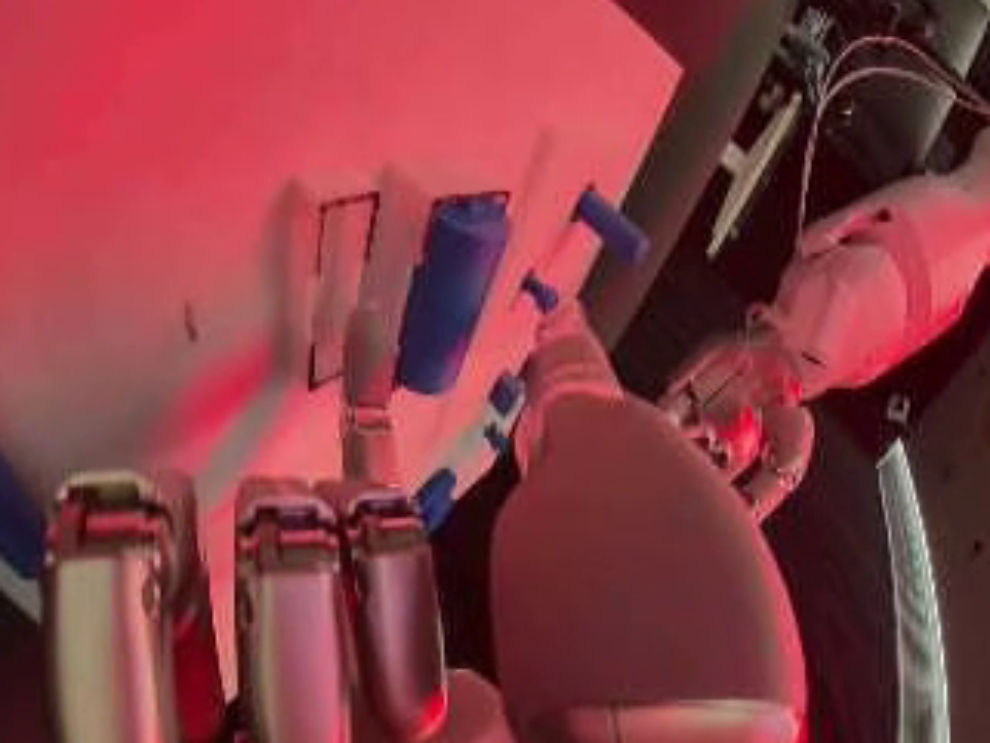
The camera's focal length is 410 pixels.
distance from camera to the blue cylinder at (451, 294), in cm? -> I'd say 13.4 centimeters.
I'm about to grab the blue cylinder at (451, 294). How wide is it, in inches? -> 1.1 inches wide.
